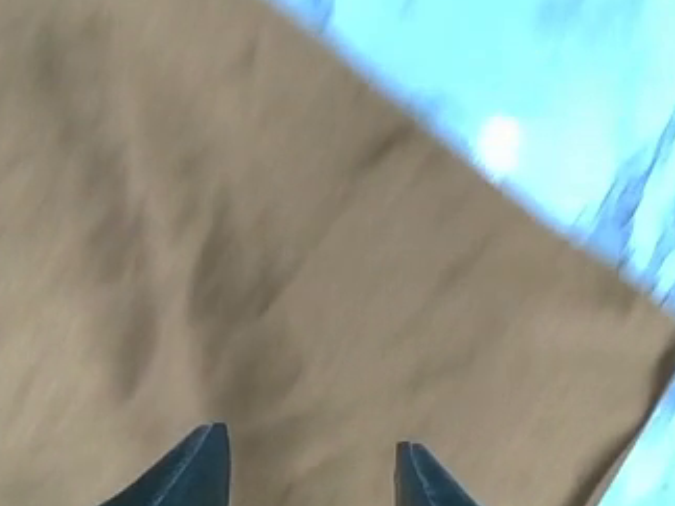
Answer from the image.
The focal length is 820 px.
Prompt: From the tips of the fingers, how far forward along the approach axis is the cloth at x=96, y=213? Answer in a sentence.
Response: The cloth is 10.0 cm ahead.

Prompt: Which direction and how far sideways to align the fingertips with the cloth? Answer in a sentence.
Response: It comes to 6.3 cm to the left.

